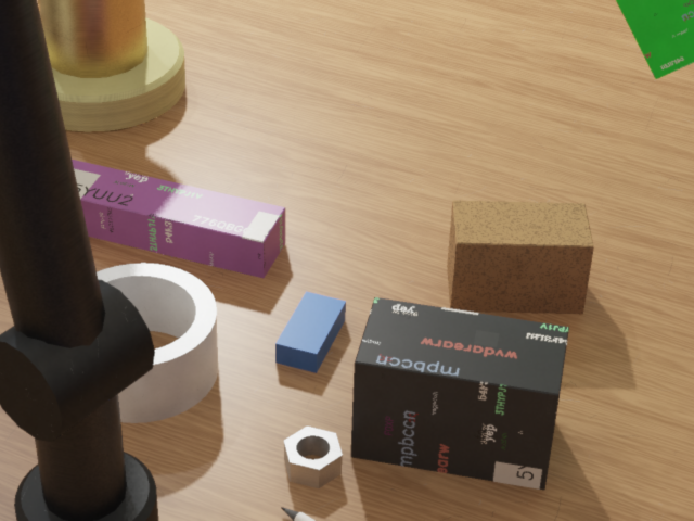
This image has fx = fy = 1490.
Taking depth into account, the block located at x=310, y=332 and the nut located at x=312, y=446 are 9.6cm apart.
Taking depth into account, the spot at pixel x=382, y=357 and the box located at x=518, y=256 are 17.0cm apart.
Taking depth into account, the spot at pixel x=586, y=128 and the spot at pixel x=360, y=325 are 31.3cm apart.
